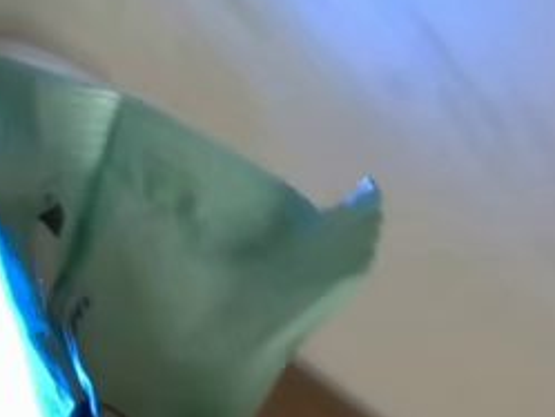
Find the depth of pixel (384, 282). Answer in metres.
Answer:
About 0.332 metres
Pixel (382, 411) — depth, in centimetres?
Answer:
About 46.5 centimetres
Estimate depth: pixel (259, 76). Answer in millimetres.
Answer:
About 231 millimetres
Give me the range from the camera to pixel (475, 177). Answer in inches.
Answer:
About 10.5 inches
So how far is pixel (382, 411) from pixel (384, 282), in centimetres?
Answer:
About 16.2 centimetres
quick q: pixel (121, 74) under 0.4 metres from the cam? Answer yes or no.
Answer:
Yes
